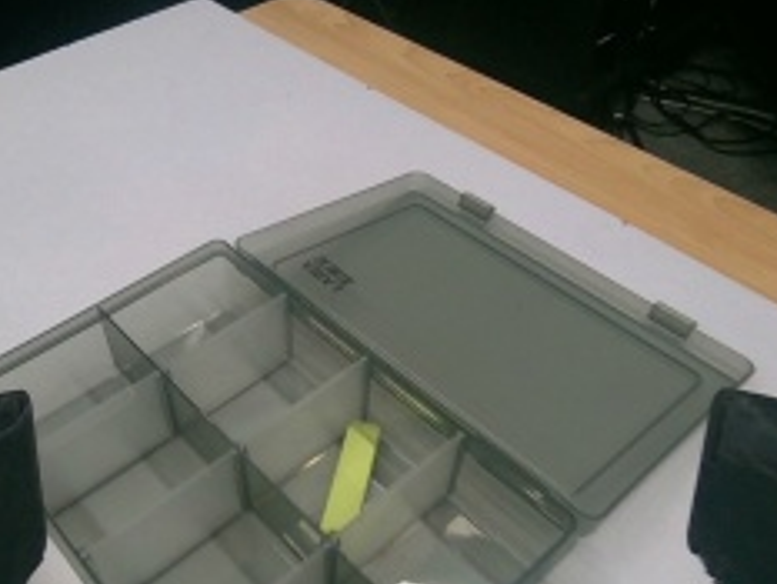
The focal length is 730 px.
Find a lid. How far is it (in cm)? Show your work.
Location: (571, 368)
Edges: (353, 197), (672, 445)
Size in pixels = √((672 - 353)² + (445 - 197)²) = 404 px
Real size ≈ 19.6 cm
Distance from the camera = focal length · real size / size in pixels = 730 · 19.6 / 404 = 35.4 cm
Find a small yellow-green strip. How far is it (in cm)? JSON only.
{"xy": [361, 435], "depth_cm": 29.3}
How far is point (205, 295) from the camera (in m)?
0.341
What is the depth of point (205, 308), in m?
0.346
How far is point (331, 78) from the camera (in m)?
0.503
